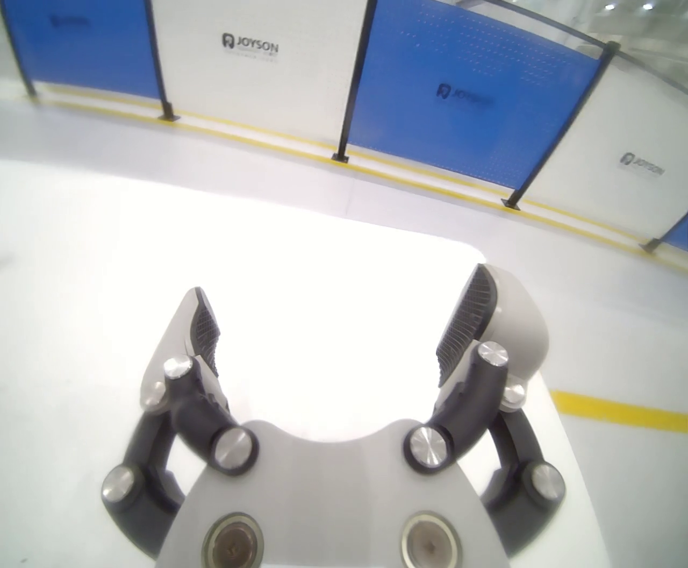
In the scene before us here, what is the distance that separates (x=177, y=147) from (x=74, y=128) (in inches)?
32.08

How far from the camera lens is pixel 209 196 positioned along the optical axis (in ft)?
1.347

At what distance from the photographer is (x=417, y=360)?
26.9cm

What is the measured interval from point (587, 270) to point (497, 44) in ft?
5.231

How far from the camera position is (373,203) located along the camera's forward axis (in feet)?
5.770

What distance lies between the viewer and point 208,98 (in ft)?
6.507

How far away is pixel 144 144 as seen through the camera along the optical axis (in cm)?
177.6

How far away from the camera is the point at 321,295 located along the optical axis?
30.8 centimetres

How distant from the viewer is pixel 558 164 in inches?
73.05

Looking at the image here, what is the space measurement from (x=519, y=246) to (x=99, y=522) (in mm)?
2175

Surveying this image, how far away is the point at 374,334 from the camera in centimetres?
28.1

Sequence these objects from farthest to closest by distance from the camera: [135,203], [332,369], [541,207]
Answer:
1. [541,207]
2. [135,203]
3. [332,369]

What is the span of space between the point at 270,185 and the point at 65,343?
162.3cm

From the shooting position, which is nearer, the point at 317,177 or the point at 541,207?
the point at 317,177

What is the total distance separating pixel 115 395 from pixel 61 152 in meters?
2.265

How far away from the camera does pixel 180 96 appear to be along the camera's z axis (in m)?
2.002

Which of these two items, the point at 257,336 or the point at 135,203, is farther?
the point at 135,203

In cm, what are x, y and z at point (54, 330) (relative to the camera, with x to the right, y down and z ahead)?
(-26.1, 5.3, 22.4)

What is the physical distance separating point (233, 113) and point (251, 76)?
336mm

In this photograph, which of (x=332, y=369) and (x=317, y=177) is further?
(x=317, y=177)

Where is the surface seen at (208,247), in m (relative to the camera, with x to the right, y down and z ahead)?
(-0.164, -0.033, 0.332)

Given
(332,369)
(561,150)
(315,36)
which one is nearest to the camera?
(332,369)

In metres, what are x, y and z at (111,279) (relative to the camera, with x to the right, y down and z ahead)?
(-0.244, 0.007, 0.274)
